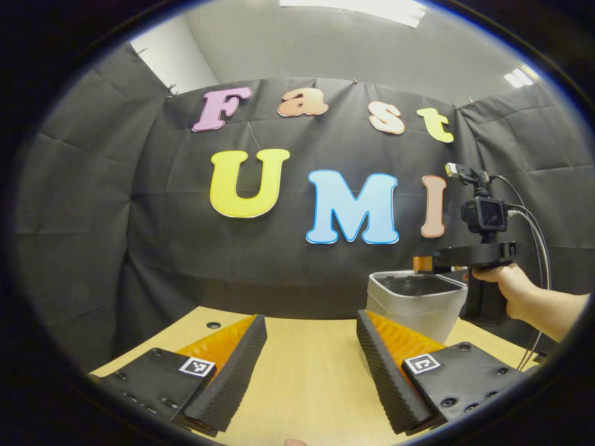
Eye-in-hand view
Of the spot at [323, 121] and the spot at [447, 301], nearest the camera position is the spot at [447, 301].
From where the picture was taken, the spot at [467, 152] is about eighty-one centimetres away.
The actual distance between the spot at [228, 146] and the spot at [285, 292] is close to seventy-nine centimetres.
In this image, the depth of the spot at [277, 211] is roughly eighty centimetres.
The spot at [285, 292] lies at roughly seventy-seven centimetres from the camera.
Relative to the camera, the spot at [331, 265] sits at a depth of seventy-seven centimetres.
